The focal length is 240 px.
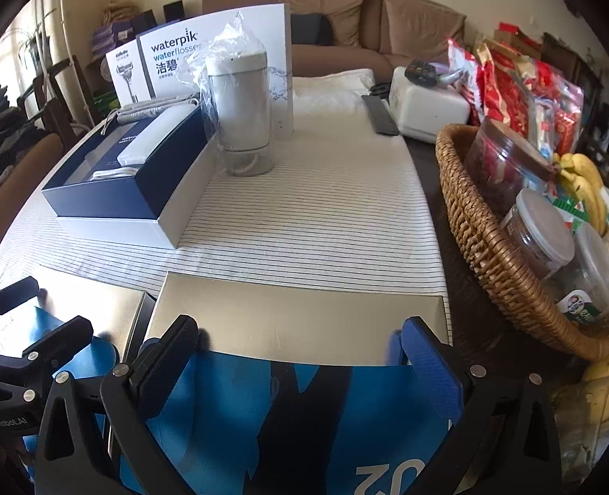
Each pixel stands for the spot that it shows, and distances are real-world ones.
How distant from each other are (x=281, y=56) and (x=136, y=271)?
286 millimetres

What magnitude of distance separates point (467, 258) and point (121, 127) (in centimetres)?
47.4

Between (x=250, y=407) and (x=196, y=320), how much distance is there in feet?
0.173

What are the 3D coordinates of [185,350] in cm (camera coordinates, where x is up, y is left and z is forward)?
(-4.5, 5.2, 9.1)

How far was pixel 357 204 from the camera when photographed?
24.7cm

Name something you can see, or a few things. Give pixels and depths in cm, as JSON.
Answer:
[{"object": "remote", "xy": [380, 114], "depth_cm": 38.1}]

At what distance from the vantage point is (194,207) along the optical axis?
24.1cm

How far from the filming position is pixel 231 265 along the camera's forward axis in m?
0.202

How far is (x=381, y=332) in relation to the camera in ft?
0.370

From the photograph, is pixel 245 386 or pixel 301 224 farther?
pixel 301 224

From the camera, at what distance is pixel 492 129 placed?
0.162 meters

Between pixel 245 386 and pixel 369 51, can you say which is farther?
pixel 369 51

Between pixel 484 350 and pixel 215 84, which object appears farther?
pixel 215 84

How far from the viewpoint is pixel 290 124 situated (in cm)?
31.3

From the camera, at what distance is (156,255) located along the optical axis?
20.6 centimetres

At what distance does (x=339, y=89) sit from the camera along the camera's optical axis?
485 mm

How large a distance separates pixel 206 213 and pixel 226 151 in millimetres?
75

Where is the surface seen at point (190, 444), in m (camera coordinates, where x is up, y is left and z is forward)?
(-0.090, 0.051, 0.074)
